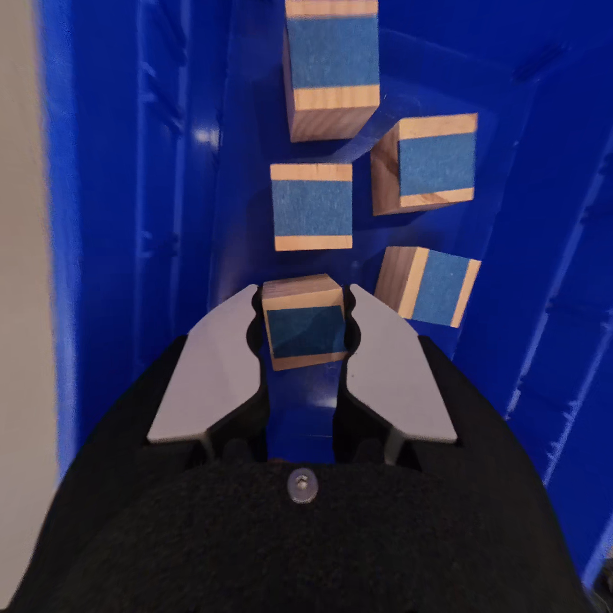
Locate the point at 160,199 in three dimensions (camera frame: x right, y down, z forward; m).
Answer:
(-0.053, -0.039, 0.093)

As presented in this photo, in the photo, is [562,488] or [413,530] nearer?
[413,530]

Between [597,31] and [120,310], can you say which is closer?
[120,310]

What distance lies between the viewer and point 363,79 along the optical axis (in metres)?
0.113

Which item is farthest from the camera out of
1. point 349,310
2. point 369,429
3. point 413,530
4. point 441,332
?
point 441,332

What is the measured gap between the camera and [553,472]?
130 mm

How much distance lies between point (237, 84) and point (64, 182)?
126 mm

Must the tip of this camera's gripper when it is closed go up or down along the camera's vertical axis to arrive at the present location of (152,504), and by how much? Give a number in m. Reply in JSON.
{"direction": "down", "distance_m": 0.045}

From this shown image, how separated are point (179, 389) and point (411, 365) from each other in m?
0.069

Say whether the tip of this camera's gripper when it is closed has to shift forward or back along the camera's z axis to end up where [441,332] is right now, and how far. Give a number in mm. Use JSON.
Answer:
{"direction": "forward", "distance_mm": 49}

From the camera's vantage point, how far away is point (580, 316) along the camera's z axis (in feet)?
0.411

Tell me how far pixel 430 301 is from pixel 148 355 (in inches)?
5.46

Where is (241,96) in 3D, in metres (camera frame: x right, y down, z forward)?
(-0.036, -0.116, 0.142)

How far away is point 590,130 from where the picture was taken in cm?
13.0

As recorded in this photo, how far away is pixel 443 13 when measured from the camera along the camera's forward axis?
130mm

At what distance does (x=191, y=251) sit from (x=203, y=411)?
0.281 ft

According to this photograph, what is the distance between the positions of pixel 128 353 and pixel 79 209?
48 mm

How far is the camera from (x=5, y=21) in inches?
4.93

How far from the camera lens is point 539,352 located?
5.52 inches

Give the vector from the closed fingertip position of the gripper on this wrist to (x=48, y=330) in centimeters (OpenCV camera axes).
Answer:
(-16.0, 2.4, 1.8)

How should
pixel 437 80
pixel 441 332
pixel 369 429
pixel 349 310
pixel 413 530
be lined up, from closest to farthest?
pixel 413 530
pixel 369 429
pixel 349 310
pixel 437 80
pixel 441 332

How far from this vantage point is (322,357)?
0.424 feet

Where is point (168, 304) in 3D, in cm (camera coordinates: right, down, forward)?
(-6.0, -0.1, 11.2)

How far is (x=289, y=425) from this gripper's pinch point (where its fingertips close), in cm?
11.3

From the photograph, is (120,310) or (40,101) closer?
(120,310)

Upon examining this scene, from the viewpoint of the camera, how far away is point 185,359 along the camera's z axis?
0.082 metres

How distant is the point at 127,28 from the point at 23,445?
0.248 meters
